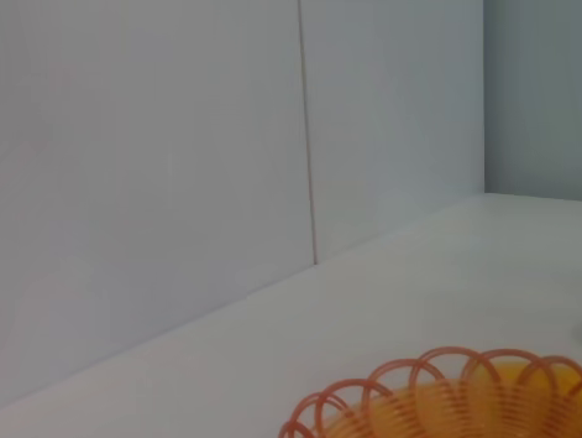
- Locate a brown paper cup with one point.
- I can't find the brown paper cup in this picture.
- The surface at (276, 271) — depth? Measure in centimeters.
- 68.7 cm
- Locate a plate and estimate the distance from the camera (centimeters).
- The camera can't see the plate from here.
